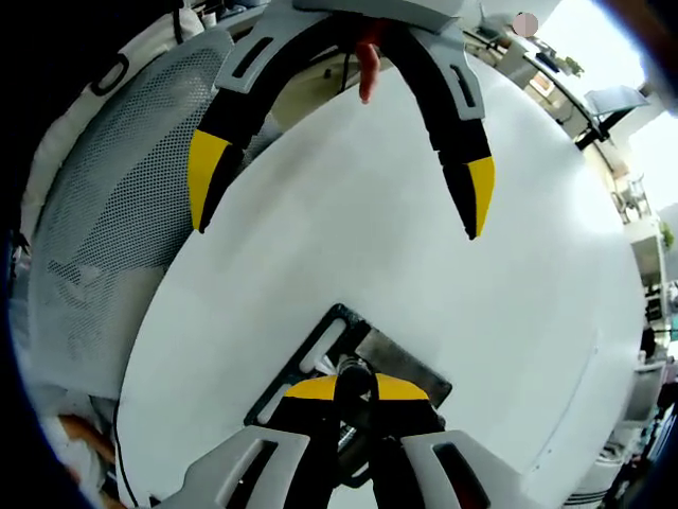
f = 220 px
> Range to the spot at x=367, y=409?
~13.2 centimetres
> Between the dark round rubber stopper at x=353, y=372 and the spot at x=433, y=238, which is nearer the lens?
the dark round rubber stopper at x=353, y=372
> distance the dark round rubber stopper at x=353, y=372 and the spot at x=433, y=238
~14.9 centimetres
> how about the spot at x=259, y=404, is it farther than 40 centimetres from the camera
no
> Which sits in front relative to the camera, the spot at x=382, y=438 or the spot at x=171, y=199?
the spot at x=382, y=438
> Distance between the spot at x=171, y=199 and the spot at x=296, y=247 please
~16.4 centimetres
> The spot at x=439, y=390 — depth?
~14.0 centimetres
